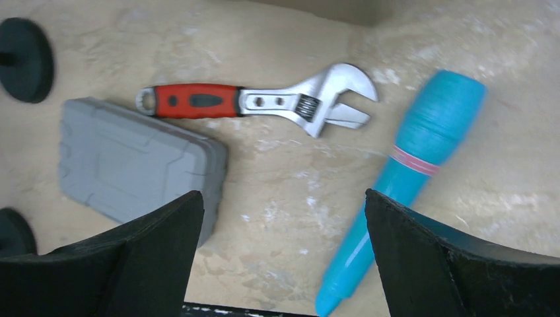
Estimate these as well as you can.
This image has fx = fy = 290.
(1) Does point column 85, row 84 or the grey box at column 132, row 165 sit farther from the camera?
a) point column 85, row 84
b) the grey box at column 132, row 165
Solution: a
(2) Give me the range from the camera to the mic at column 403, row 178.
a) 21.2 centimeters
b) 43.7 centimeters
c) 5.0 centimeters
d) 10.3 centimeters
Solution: a
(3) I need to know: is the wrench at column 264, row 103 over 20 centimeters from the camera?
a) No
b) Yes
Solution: b
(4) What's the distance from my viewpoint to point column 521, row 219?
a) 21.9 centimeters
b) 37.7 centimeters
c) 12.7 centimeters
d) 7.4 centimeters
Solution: a
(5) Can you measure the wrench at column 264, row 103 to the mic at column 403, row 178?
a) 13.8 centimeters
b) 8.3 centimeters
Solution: a
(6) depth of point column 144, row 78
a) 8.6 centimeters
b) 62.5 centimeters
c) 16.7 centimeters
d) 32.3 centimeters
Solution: d
